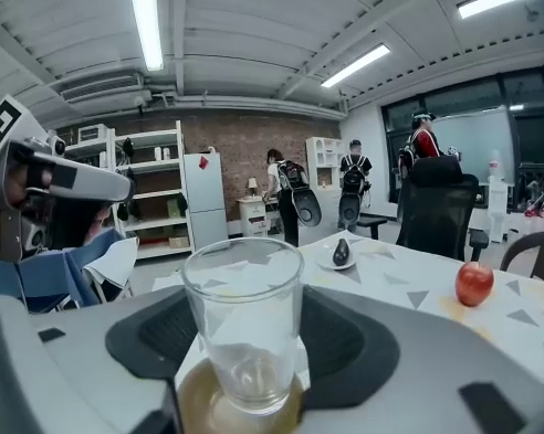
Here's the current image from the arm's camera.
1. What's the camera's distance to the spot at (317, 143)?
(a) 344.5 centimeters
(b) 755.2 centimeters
a
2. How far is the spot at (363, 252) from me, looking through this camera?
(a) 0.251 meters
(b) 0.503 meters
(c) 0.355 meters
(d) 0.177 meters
b
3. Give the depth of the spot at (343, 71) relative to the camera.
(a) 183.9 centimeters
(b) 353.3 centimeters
a
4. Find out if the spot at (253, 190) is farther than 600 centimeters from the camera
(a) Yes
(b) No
b
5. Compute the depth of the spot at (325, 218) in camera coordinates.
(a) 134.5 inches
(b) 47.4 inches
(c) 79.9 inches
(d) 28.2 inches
a
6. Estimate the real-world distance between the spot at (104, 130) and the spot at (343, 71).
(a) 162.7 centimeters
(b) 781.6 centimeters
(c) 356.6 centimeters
c
